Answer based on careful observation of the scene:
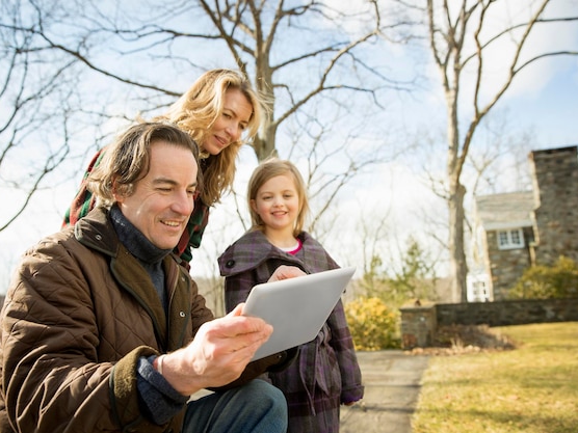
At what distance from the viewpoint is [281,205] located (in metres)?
2.64

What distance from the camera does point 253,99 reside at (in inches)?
102

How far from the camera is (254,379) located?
1.57 meters

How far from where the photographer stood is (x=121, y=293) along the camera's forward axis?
52.5 inches

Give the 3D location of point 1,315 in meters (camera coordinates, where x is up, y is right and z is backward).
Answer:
(-0.24, -0.70, -1.14)

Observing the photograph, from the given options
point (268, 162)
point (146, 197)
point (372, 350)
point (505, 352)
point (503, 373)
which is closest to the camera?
point (146, 197)

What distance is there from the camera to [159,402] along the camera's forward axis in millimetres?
1000

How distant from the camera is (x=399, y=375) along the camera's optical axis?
5914 millimetres

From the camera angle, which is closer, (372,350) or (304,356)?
(304,356)

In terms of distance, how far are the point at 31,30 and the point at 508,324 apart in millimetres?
12572

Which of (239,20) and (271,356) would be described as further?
(239,20)

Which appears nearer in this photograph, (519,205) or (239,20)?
(239,20)

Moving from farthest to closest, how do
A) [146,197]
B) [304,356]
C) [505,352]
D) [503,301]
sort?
[503,301], [505,352], [304,356], [146,197]

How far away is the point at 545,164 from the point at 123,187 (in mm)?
21259

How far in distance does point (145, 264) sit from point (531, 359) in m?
6.44

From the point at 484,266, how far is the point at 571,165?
228 inches

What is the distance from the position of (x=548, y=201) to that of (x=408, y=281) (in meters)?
8.02

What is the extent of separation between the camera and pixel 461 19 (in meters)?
12.5

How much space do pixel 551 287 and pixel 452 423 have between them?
13968mm

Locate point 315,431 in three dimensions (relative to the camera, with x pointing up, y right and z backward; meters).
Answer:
(-1.01, 0.12, -2.20)

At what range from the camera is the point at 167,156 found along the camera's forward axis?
1.50m

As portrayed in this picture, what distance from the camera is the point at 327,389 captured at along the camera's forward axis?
2.28 meters

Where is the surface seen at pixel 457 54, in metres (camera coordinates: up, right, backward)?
(4.35, 4.53, -12.70)
